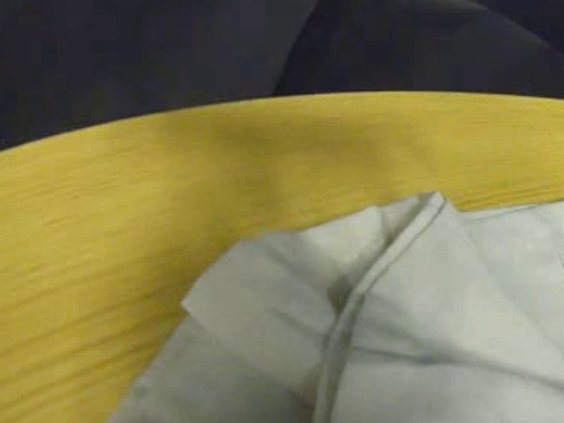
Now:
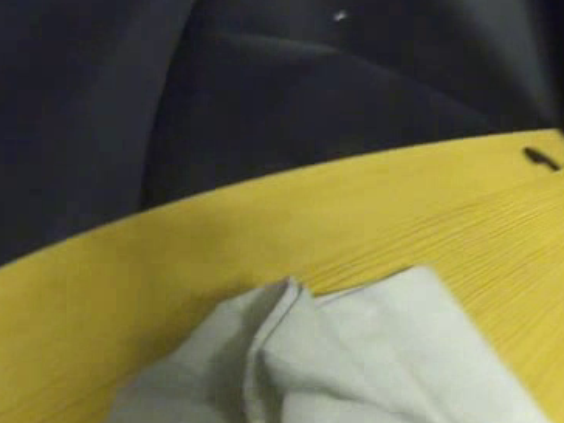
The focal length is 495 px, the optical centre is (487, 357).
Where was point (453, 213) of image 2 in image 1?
out of view
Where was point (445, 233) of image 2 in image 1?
out of view
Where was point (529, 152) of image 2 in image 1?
out of view
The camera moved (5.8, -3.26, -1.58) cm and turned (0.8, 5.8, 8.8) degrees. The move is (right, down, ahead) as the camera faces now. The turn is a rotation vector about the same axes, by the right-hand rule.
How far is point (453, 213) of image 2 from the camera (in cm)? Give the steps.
In image 1: out of view, so can't triangulate
Depth ≈ 33.5 cm
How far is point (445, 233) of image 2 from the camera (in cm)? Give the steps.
In image 1: out of view, so can't triangulate
Depth ≈ 31.8 cm
